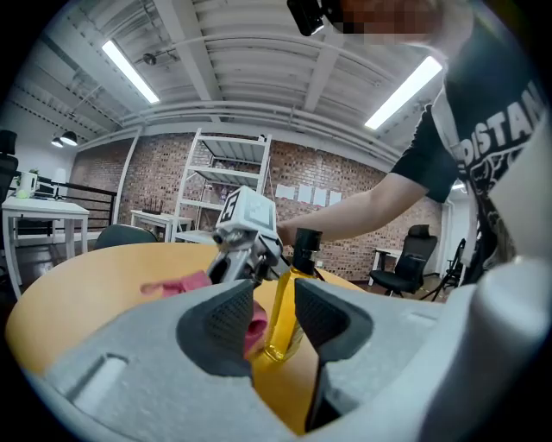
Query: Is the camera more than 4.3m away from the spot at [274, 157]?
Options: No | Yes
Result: No
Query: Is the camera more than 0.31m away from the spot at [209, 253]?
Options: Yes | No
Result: Yes
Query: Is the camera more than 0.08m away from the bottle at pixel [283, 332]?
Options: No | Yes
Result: Yes
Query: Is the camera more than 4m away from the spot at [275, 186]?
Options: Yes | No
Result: No
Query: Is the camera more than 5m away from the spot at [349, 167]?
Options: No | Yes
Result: No
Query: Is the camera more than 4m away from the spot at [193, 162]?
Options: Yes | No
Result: No
